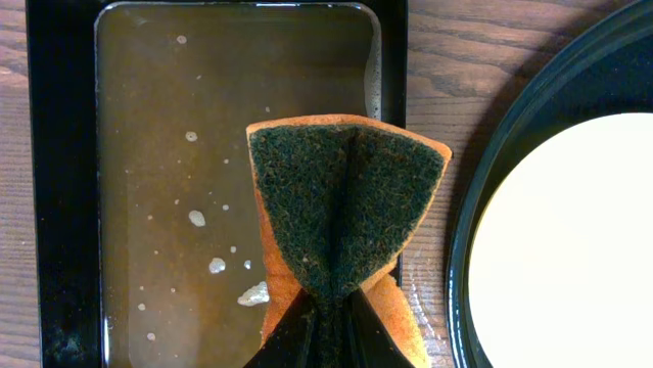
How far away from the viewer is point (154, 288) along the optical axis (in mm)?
207

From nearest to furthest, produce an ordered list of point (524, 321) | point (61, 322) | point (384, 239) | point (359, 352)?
point (359, 352)
point (384, 239)
point (61, 322)
point (524, 321)

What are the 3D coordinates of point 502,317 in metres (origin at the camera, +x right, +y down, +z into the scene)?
(0.111, 0.084, 0.206)

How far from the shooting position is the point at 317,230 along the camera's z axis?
0.09 meters

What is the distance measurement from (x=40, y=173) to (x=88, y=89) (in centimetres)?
5.7

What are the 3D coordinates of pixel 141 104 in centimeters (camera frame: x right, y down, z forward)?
(-11.2, -4.8, 20.1)

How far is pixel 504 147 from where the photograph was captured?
0.646 ft

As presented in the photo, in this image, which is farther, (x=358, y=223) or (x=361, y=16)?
(x=361, y=16)

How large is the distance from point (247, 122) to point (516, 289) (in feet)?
0.64

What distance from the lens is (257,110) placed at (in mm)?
201

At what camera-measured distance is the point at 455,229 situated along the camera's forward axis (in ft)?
0.62

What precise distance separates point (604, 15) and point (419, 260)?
0.19 metres

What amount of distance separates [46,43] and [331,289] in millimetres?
195

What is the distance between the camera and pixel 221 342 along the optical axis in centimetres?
21.0

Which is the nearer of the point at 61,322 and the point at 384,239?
the point at 384,239

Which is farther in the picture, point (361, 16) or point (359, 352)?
point (361, 16)

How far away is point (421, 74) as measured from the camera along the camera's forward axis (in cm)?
20.3

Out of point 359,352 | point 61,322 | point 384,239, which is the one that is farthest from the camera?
point 61,322

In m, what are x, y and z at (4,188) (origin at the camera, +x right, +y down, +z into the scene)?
(-0.202, 0.003, 0.209)

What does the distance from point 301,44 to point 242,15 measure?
0.04 metres

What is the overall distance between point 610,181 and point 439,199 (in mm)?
104

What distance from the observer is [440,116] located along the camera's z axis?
206 mm

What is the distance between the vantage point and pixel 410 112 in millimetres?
206
